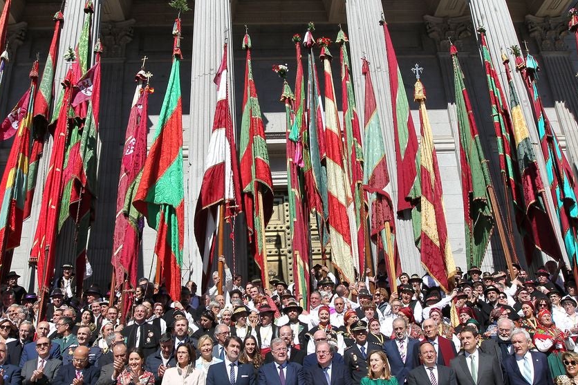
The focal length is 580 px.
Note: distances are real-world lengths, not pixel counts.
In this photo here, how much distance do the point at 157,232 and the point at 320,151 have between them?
14.3ft

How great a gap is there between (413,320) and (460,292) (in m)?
1.40

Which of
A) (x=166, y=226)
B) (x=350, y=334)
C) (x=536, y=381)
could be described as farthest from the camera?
(x=166, y=226)

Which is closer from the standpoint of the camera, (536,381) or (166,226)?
(536,381)

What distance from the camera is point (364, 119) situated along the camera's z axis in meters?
14.4

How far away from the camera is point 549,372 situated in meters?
6.52

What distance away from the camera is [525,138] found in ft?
45.4

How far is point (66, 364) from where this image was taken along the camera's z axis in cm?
698

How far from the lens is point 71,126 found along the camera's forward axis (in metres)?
12.9

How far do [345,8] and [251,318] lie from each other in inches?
509

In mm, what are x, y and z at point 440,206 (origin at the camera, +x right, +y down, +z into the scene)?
(3396, 309, 13180)

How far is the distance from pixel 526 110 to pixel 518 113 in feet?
3.27

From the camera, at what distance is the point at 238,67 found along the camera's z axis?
65.4 ft

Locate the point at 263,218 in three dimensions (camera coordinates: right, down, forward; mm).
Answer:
(-568, 586, 13059)

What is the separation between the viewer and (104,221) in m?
17.6

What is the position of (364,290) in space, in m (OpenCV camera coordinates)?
(1.33, 1.74, 10.42)

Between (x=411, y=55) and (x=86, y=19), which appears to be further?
(x=411, y=55)

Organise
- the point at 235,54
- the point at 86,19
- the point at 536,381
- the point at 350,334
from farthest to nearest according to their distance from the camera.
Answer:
the point at 235,54 → the point at 86,19 → the point at 350,334 → the point at 536,381

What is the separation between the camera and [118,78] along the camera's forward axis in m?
19.7

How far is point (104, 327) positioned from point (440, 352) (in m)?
4.70

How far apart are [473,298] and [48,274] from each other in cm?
771

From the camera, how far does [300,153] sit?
1415 cm
